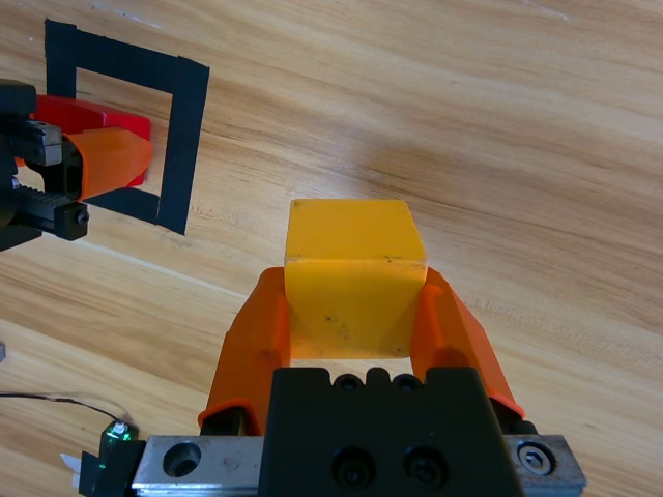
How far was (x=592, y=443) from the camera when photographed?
258 mm

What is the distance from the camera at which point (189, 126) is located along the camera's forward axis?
236 mm

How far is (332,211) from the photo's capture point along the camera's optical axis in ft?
0.452

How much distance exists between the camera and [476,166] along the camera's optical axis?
21.5 cm

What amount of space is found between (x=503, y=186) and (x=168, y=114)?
19.4 centimetres

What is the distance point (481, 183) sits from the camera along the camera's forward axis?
21.7 cm

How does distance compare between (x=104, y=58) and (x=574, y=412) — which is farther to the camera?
(x=574, y=412)

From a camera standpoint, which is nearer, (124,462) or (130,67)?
(124,462)

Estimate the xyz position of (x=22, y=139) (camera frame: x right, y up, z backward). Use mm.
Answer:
(-118, 45, -153)

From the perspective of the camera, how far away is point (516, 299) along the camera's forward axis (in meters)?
0.235

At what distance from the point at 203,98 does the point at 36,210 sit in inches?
4.24

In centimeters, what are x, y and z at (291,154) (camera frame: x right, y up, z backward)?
(-2.3, 5.8, -23.1)

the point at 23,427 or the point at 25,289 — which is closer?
the point at 25,289

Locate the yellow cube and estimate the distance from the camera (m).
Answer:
[352, 278], 0.119 m

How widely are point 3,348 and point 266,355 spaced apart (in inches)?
13.36

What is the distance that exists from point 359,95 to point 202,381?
22.6cm

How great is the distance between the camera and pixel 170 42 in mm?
222

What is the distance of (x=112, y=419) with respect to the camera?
1.086 feet
